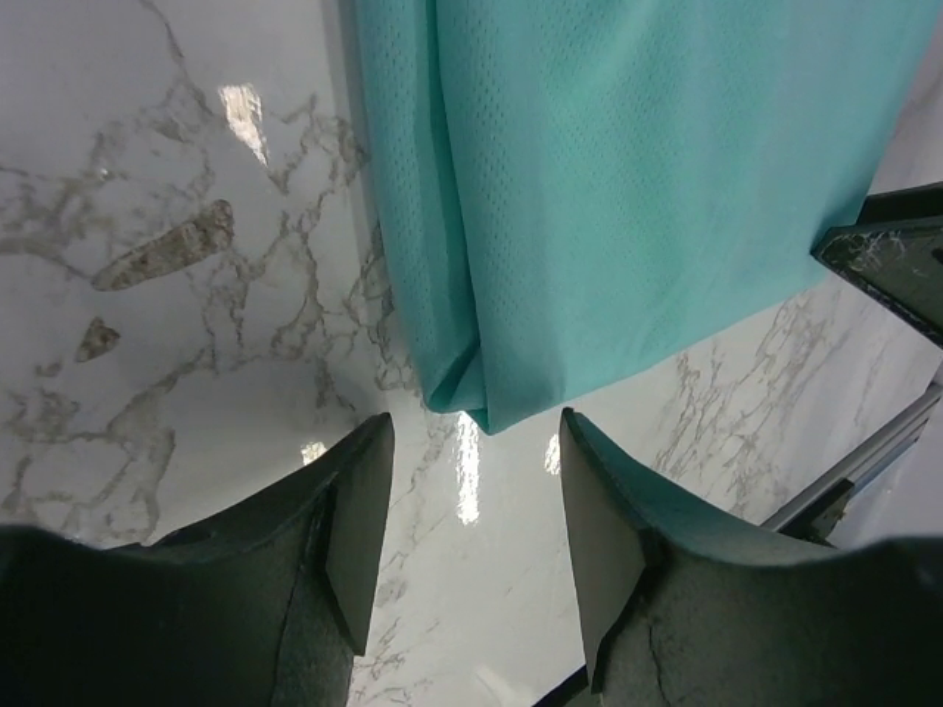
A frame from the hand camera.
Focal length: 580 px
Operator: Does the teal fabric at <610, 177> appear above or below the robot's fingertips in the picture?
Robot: above
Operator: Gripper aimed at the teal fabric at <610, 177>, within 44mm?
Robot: no
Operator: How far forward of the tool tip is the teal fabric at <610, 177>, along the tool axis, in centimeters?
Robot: 4.1
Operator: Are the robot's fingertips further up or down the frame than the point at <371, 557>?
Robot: up
